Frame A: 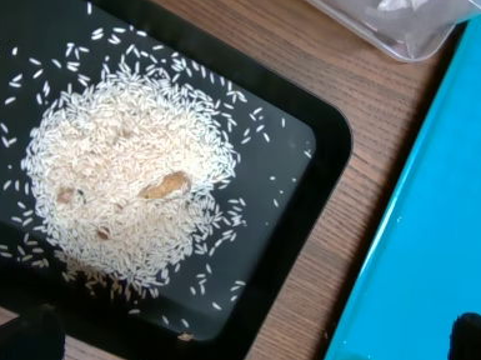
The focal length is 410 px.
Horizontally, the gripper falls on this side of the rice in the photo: right
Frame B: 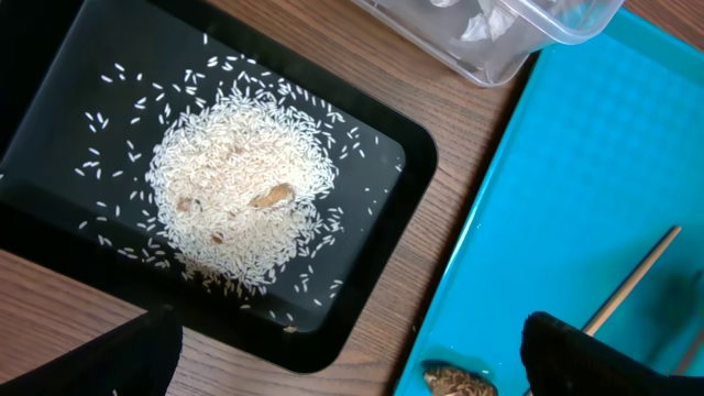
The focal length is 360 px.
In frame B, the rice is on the left.
